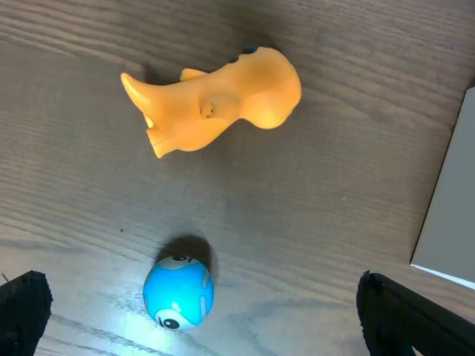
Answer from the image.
Question: If someone said the yellow toy is to the right of the blue ball in this photo, would they be wrong?
Answer: no

Question: Is it untrue that the yellow toy is not left of the blue ball?
Answer: no

Question: Suppose a haze effect is added that grows stronger toward the top of the picture; which of the yellow toy or the blue ball looks hazier?
Answer: the yellow toy

